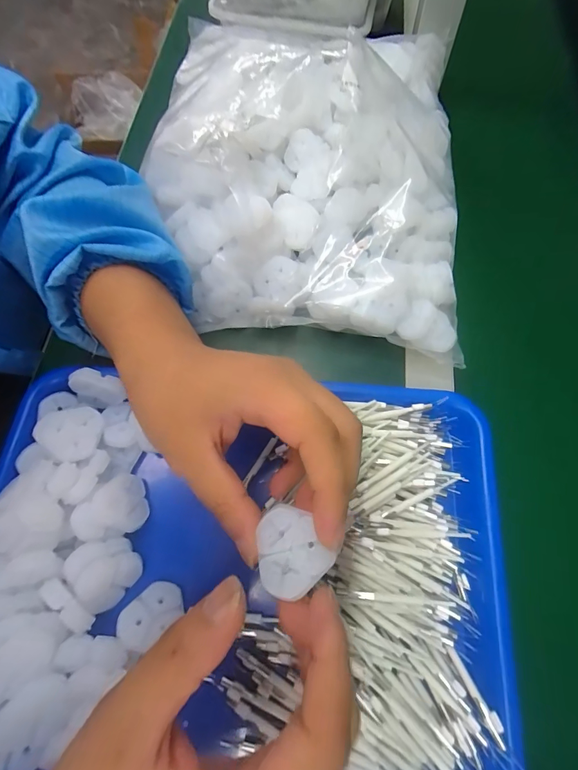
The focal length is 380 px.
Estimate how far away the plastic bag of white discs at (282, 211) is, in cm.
33.3
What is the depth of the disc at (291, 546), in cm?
17.0
